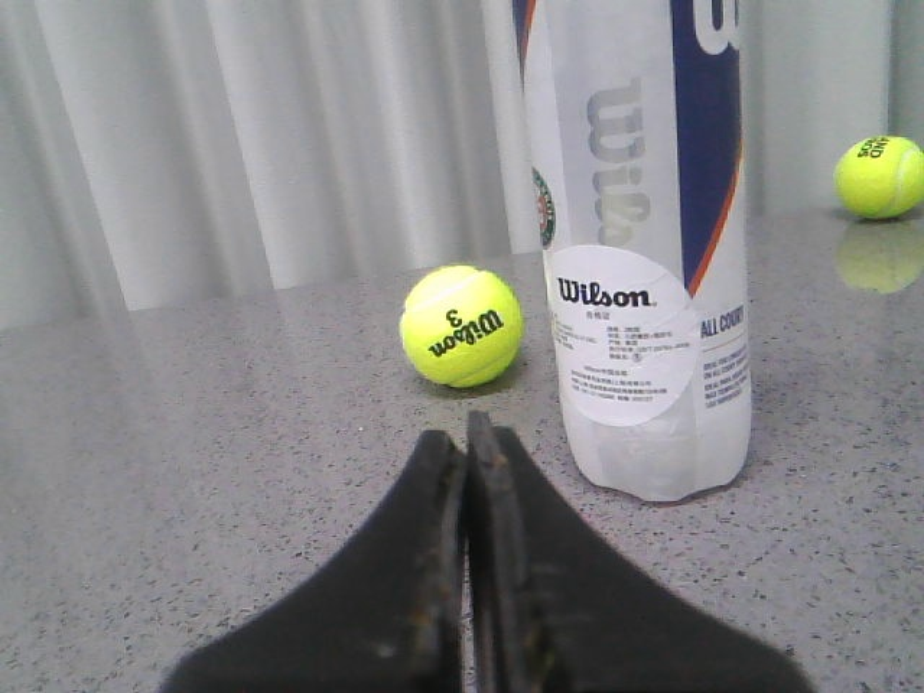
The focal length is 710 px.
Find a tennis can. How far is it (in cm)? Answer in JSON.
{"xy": [643, 246], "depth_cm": 23.7}
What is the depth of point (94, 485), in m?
0.36
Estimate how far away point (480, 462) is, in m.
0.10
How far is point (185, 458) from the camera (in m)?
0.37
